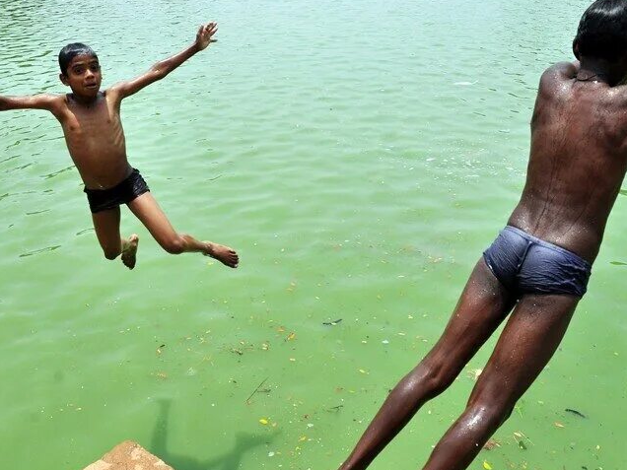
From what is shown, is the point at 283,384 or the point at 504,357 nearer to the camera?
the point at 504,357

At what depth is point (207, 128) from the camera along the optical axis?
1103 centimetres

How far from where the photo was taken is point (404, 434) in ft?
15.4

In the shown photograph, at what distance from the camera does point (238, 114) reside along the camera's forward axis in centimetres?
1169

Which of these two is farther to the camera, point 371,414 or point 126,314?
point 126,314

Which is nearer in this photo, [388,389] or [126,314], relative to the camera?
[388,389]

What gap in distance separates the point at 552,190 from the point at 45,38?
18532 mm

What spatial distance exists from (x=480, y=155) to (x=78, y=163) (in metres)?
6.21

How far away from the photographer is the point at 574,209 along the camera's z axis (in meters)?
3.11

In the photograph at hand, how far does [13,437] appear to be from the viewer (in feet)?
15.6

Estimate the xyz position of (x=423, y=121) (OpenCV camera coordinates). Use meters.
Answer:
(1.81, -1.87, 11.01)

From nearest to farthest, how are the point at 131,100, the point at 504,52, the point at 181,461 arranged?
the point at 181,461, the point at 131,100, the point at 504,52

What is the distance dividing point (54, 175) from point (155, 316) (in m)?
4.34

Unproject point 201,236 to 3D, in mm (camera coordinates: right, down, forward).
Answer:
(-1271, 22, 7578)

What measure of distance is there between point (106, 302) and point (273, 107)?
256 inches

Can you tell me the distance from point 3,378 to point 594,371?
4.68 m

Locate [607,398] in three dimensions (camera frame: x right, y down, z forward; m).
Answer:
(2.16, 1.20, 4.93)

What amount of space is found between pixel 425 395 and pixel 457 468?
38 centimetres

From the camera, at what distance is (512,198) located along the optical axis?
27.1ft

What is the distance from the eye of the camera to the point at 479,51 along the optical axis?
1582 centimetres

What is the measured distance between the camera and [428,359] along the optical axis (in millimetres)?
3166

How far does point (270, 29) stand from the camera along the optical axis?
770 inches

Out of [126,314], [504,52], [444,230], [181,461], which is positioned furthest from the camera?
[504,52]
